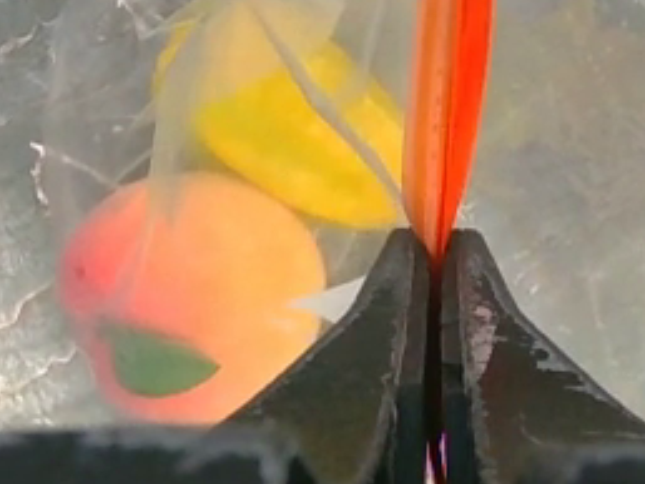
Compare the depth of pixel [588, 161] and pixel [442, 111]. Which is farther?
A) pixel [442, 111]
B) pixel [588, 161]
B
Judging from the image, how far is pixel [3, 134] from pixel [151, 91]?
A) 5.0 cm
B) 8.5 cm
A
Compute the depth of pixel [573, 73] in camera coordinates.
A) 24.4 cm
B) 37.2 cm
C) 16.0 cm
B
In this picture, how far from the camera is pixel [149, 224]?
A) 21.1 cm
B) 33.9 cm
B
How far do you reckon pixel [442, 111] is from pixel [573, 73]?
A) 54.8 cm
B) 118.5 cm
C) 25.3 cm
D) 256.5 cm
C
Pixel [116, 41] and pixel [149, 224]: distance?
A) 6.4 cm
B) 3.9 cm
A
Find the depth of pixel [151, 91].
A) 34.6 cm
B) 73.8 cm
C) 23.7 cm
D) 50.5 cm
A
